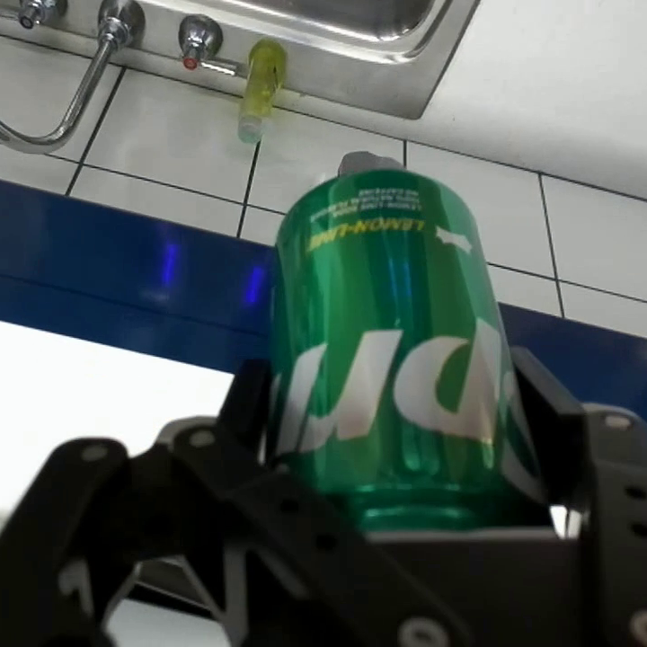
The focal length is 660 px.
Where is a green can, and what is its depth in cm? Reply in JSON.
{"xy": [399, 432], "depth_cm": 12.4}
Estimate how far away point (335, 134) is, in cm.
91.2
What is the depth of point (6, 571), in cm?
8.7
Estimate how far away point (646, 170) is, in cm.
92.2
